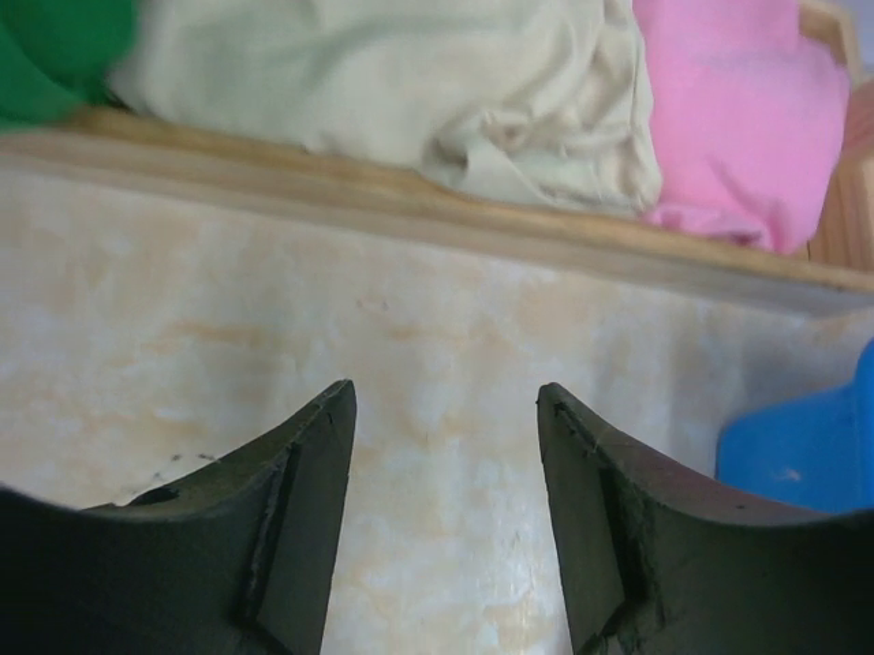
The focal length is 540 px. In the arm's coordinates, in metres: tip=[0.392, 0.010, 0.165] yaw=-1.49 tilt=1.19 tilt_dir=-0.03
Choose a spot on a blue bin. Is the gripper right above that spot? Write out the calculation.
Blue bin: pixel (802, 450)
Spot straight below the gripper: (380, 444)
Gap right in the picture ≈ 0.205 m
Gap up in the picture ≈ -0.006 m
Picture right, in the arm's axes = (cos(yaw), sin(yaw)) = (cos(-1.49), sin(-1.49)) = (0.081, -0.997)
Picture up, in the arm's axes = (-sin(yaw), cos(yaw)) = (0.997, 0.081)
Move = gap right · picture right + gap up · picture up = 0.205 · (0.081, -0.997) + (-0.006) · (0.997, 0.081) = (0.011, -0.205) m
New position = tip + move = (0.392, 0.010) + (0.011, -0.205) = (0.403, -0.195) m
Distance to move = √(0.011² + (-0.205)²) = 0.205 m
Lined up (within 0.02 m)? 0.205 ≥ 0.02, so no
